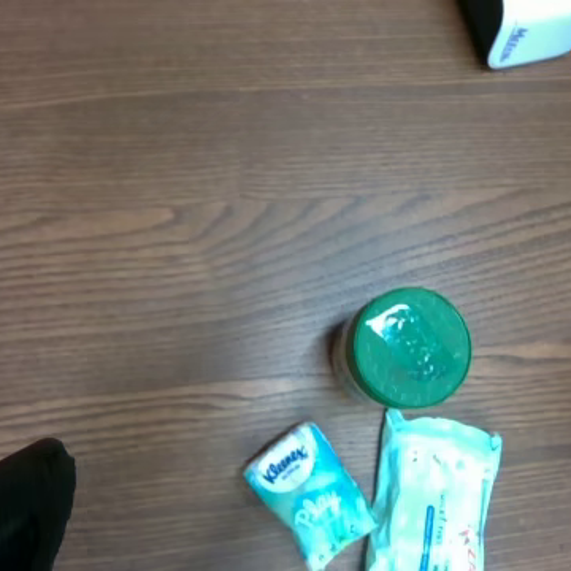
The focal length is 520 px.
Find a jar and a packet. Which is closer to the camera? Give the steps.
Jar: pixel (402, 346), depth ≈ 27.0 cm
Packet: pixel (438, 452), depth ≈ 32.5 cm
Compare the depths: 27.0 < 32.5
Closer: jar
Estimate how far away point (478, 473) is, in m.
0.323
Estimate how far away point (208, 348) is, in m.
0.341
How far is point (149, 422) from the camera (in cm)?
32.6
